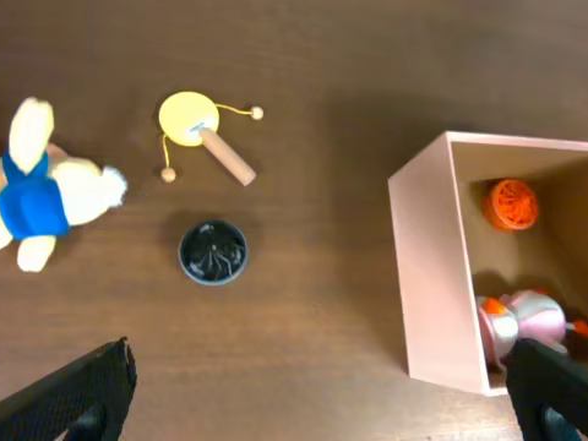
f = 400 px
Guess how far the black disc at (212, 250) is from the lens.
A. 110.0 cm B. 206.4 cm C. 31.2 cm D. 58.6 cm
C.
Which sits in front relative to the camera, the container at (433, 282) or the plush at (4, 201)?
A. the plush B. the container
A.
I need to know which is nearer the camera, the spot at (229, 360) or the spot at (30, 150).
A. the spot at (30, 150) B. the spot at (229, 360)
A.
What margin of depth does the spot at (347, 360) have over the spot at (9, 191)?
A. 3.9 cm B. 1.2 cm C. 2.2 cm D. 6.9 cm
D.
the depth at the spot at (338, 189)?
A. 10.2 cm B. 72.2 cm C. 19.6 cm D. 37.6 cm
D.
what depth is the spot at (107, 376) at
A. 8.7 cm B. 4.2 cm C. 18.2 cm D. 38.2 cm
A.
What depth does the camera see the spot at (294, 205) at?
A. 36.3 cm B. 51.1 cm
A.
